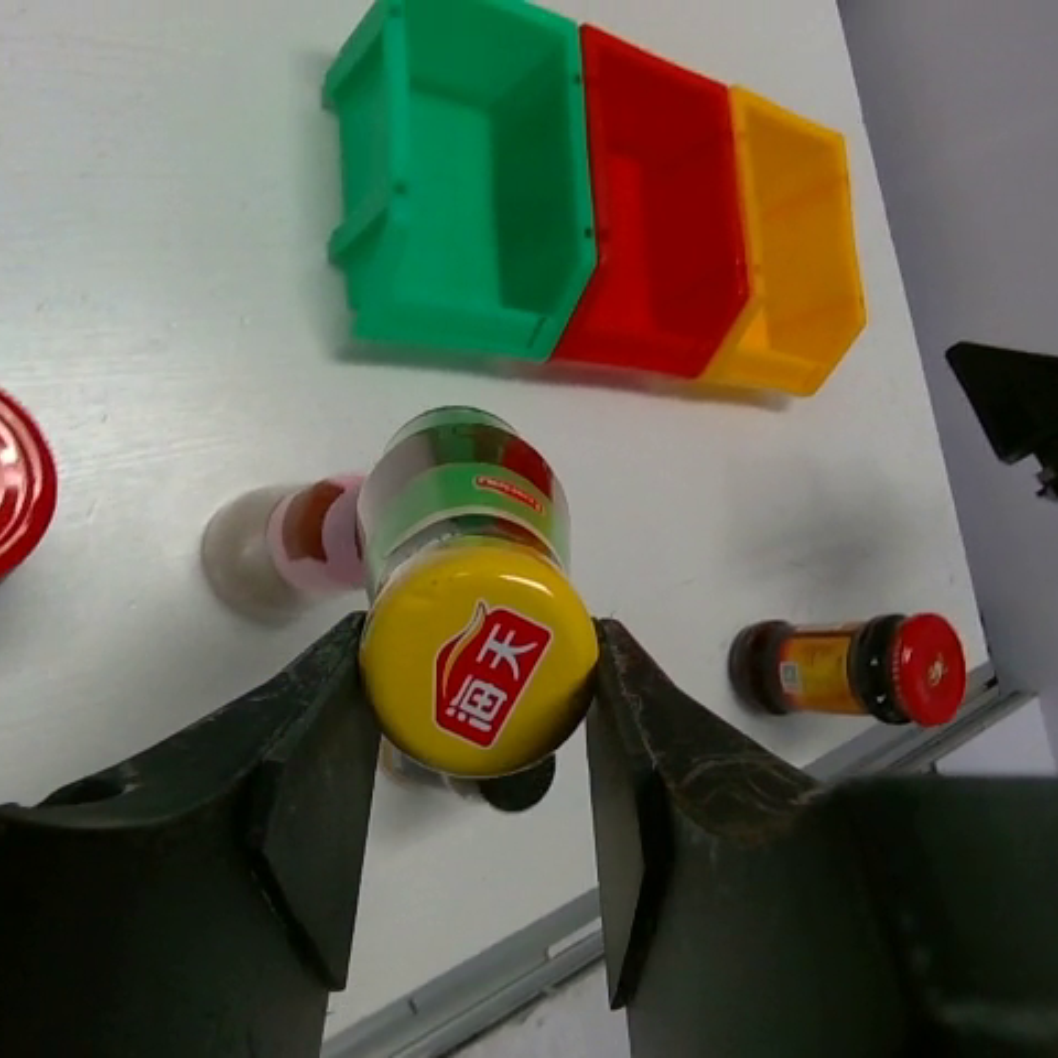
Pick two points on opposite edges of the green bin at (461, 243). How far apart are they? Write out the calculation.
True size ≈ 13.1 cm
Edge pixels: (342, 184), (589, 176)
Size in pixels = √((589 − 342)² + (184 − 176)²) = 247 px
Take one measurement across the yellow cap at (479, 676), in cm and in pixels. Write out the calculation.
True size ≈ 3.6 cm
Edge pixels: (479, 541), (479, 776)
Size in pixels = 776 − 541 = 235 px
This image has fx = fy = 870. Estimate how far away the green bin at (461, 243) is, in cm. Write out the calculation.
Depth = focal length × true size / size in pixels = 870 × 13.1 / 247 = 46.1 cm
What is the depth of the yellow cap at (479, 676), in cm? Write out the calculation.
Depth = focal length × true size / size in pixels = 870 × 3.6 / 235 = 13.3 cm
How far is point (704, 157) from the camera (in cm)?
55.0
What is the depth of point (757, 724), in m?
0.605
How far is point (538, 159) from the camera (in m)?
0.487
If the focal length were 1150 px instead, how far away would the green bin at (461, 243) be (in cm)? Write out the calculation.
Depth = focal length × true size / size in pixels = 1150 × 13.1 / 247 = 61.0 cm
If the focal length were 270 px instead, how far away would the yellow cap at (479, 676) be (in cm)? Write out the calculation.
Depth = focal length × true size / size in pixels = 270 × 3.6 / 235 = 4.1 cm
